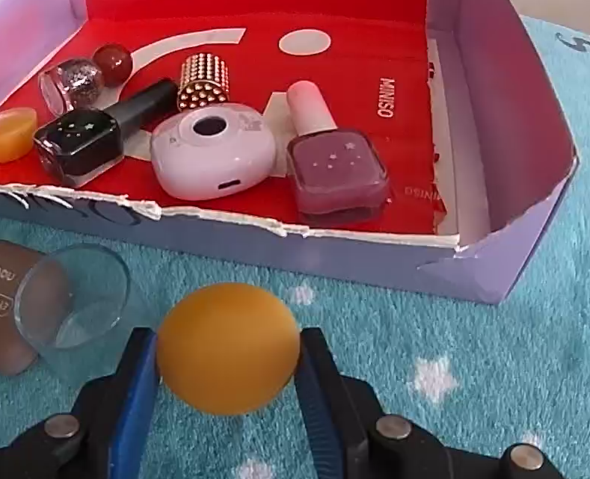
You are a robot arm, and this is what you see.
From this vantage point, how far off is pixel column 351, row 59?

Approx. 24.6 cm

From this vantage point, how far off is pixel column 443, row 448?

Approx. 7.2 cm

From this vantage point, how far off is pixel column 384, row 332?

Approx. 14.5 cm

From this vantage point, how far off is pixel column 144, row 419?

Approx. 9.1 cm

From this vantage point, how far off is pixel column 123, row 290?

Approx. 13.1 cm

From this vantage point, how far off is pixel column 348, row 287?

Approx. 15.6 cm

